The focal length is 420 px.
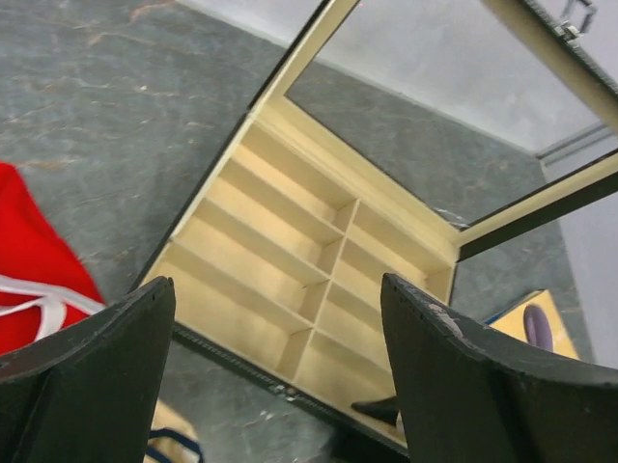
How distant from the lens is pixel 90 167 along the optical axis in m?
0.396

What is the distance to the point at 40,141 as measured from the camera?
1.242 ft

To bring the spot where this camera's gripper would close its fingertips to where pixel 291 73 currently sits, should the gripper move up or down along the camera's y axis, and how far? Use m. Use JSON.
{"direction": "up", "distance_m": 0.182}

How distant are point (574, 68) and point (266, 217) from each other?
1.051ft

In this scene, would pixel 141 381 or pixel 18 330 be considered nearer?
pixel 141 381

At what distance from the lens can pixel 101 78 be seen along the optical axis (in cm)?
43.5

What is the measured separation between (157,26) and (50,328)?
1.252 ft

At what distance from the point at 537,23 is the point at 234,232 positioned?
12.92 inches

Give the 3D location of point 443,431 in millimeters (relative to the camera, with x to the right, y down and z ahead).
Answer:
(30, 45, 94)

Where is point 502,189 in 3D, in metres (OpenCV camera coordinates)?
(0.350, -0.076, 0.781)

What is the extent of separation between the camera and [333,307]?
49.4 cm

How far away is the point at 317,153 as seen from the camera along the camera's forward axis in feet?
1.608

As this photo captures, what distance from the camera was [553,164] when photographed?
910mm

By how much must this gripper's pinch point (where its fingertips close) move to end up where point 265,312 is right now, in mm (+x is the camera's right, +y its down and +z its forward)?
(-35, 66, 288)

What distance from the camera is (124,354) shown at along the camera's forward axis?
0.320 feet

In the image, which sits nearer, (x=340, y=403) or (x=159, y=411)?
(x=159, y=411)

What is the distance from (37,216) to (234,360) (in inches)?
8.45

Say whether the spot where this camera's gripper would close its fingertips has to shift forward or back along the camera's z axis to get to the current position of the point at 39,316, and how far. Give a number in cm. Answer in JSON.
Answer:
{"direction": "forward", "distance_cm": 15.8}

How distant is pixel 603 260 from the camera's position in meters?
0.793

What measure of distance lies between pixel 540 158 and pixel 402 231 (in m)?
0.543

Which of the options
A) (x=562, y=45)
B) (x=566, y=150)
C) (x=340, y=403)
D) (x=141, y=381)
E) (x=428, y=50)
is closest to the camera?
(x=141, y=381)

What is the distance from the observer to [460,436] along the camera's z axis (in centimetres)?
8.5

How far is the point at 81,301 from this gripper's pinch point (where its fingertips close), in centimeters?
24.3

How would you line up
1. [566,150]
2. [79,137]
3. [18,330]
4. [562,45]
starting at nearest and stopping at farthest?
1. [18,330]
2. [562,45]
3. [79,137]
4. [566,150]

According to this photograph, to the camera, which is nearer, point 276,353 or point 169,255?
point 169,255

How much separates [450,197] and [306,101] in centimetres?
28.1

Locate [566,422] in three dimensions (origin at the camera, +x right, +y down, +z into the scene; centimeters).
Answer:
(3.3, 2.4, 5.5)
